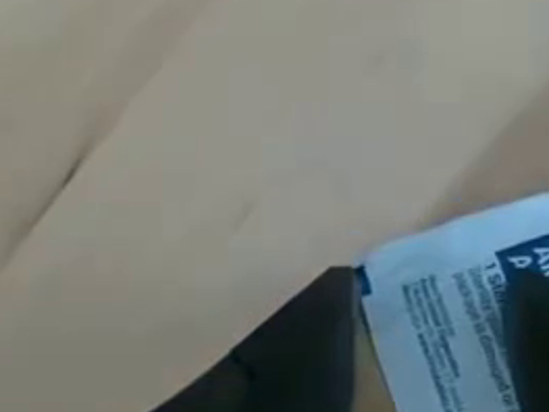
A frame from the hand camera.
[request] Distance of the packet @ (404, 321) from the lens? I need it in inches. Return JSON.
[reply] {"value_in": 4.1}
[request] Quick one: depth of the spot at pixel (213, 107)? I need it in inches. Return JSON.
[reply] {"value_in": 4.8}
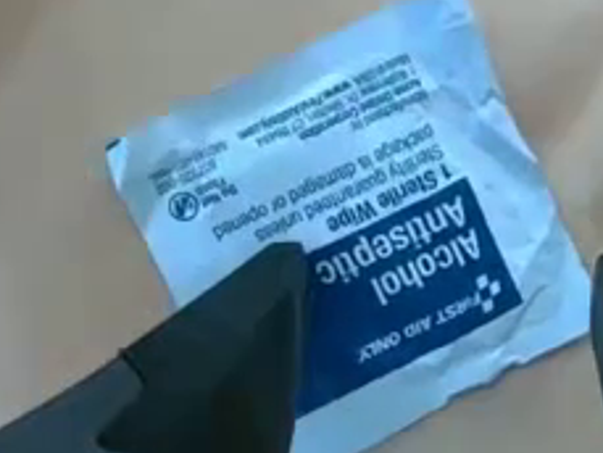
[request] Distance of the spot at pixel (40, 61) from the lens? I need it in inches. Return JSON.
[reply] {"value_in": 3.6}
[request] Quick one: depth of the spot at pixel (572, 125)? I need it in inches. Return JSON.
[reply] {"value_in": 3.8}
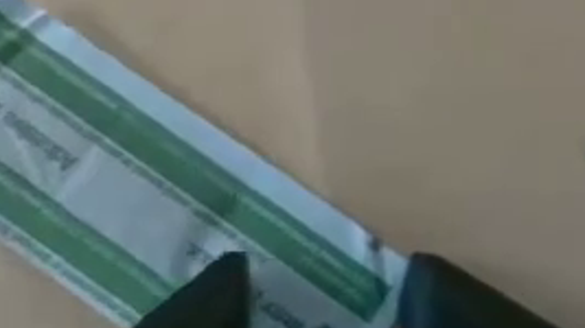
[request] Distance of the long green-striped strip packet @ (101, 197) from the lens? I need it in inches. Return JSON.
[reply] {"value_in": 4.5}
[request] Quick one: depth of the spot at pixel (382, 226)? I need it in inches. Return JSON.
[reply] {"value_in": 4.3}
